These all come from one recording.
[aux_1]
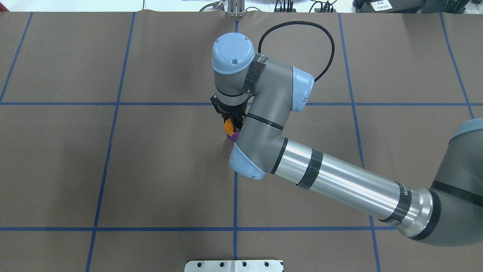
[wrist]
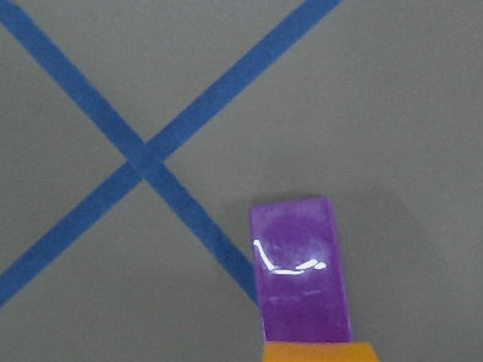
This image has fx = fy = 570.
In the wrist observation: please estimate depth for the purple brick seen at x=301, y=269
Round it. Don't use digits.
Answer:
nineteen centimetres
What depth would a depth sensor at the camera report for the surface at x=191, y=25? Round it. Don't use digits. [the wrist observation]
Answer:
twenty-three centimetres
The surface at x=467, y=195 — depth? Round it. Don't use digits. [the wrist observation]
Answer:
twenty-two centimetres
